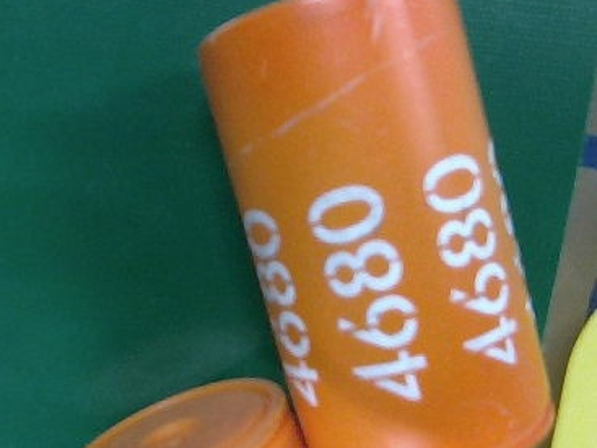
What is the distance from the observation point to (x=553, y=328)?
242mm

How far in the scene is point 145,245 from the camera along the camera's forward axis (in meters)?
0.153

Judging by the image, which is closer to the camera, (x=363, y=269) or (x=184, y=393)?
(x=363, y=269)

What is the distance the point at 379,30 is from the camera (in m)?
0.115

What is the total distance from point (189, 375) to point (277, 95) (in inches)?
2.70

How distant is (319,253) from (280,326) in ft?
0.058

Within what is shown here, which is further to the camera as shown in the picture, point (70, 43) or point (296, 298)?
point (70, 43)

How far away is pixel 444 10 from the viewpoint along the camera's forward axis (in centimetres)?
12.2

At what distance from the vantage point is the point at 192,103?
0.498 ft

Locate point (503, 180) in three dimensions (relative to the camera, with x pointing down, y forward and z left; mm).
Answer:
(-9, 162, -43)

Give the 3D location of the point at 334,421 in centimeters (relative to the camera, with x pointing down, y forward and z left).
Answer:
(3.3, 12.7, -0.6)

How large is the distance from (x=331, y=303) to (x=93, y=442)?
0.064 meters

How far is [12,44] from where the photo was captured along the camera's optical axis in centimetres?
14.5

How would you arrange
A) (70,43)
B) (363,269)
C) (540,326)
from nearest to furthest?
(363,269), (70,43), (540,326)

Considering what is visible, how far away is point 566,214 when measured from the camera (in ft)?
0.540

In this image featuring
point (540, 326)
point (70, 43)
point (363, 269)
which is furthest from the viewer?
point (540, 326)

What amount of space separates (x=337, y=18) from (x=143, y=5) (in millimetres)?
51

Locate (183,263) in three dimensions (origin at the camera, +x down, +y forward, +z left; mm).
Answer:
(8, 155, 24)

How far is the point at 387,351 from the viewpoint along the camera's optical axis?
121mm

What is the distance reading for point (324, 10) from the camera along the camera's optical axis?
0.114 metres

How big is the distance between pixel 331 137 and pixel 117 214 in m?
0.056

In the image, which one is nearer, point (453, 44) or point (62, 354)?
point (453, 44)

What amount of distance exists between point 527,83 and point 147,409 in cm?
10.4
